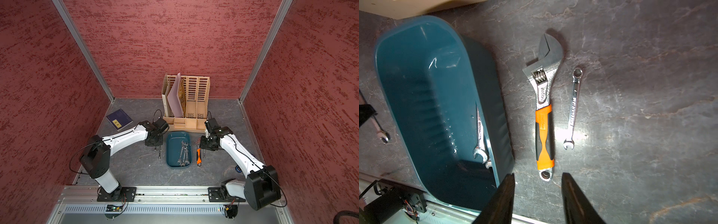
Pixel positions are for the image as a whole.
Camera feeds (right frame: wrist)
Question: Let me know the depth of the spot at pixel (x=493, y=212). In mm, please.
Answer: 61

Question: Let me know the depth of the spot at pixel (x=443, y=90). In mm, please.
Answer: 233

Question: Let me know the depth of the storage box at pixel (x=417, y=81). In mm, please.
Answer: 211

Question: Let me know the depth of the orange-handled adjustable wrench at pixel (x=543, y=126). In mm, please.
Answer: 180

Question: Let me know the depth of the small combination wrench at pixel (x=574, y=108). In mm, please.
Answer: 174

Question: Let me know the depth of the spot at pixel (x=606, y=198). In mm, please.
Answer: 197

